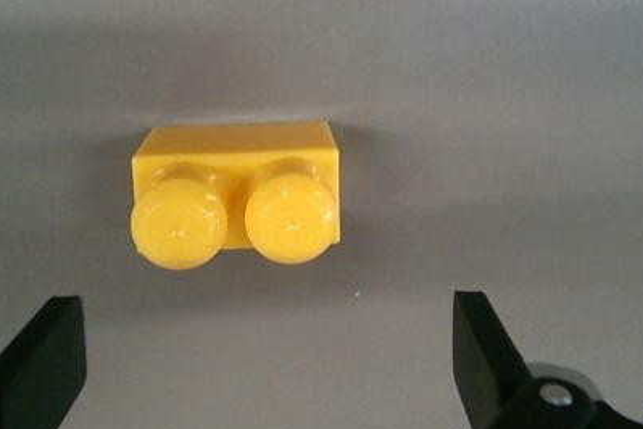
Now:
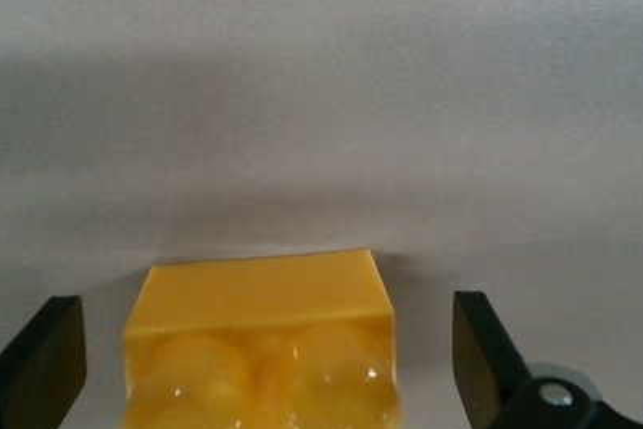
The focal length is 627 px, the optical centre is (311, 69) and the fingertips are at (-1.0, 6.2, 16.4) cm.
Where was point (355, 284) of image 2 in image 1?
[312, 138]
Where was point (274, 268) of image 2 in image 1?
[250, 129]
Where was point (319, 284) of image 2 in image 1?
[284, 138]
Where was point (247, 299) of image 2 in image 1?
[228, 145]
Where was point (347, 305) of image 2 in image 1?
[304, 149]
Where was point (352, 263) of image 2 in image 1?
[312, 127]
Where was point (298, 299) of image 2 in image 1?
[267, 145]
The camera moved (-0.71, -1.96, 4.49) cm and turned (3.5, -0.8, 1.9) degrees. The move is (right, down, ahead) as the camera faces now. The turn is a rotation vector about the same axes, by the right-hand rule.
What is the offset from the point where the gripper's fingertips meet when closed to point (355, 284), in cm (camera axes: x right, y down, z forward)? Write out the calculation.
Match in image 1: (312, 138)
Lens distortion: small
Without the rotation = (312, 138) rotated by (-3.5, 0.8, -1.9) degrees = (324, 177)
Disparity in y = 177 − 284 = -107 px
Pixels from centre = 177 − 69 = 108 px
Depth = (focal length × move down − pixels from centre × move ahead) / disparity = (627 × (-1.96) − 108 × 4.49) / (-107) = (-1228.92 − 484.92) / (-107) = -1713.84 / (-107) = 16.0 cm
Right of the camera = (x − centre x) × depth / focal length = (355 − 311) × 16.0 / 627 = 1.1 cm
Down from the camera = (y − centre y) × depth / focal length = (284 − 69) × 16.0 / 627 = 5.5 cm
Offset = (right, down, depth) − fingertips = (1.1, 5.5, 16.0) − (-1.0, 6.2, 16.4) = (2.1, -0.7, -0.4) cm
Between the fingers? maybe
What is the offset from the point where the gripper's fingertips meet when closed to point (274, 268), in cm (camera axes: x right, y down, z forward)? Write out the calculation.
Match in image 1: (250, 129)
Lens distortion: small
Without the rotation = (250, 129) rotated by (-3.5, 0.8, -1.9) degrees = (261, 170)
Disparity in y = 170 − 268 = -98 px
Pixels from centre = 170 − 69 = 101 px
Depth = (focal length × move down − pixels from centre × move ahead) / disparity = (627 × (-1.96) − 101 × 4.49) / (-98) = (-1228.92 − 453.49) / (-98) = -1682.41 / (-98) = 17.2 cm
Right of the camera = (x − centre x) × depth / focal length = (274 − 311) × 17.2 / 627 = -1.0 cm
Down from the camera = (y − centre y) × depth / focal length = (268 − 69) × 17.2 / 627 = 5.5 cm
Offset = (right, down, depth) − fingertips = (-1.0, 5.5, 17.2) − (-1.0, 6.2, 16.4) = (0.0, -0.7, 0.8) cm
Between the fingers? maybe
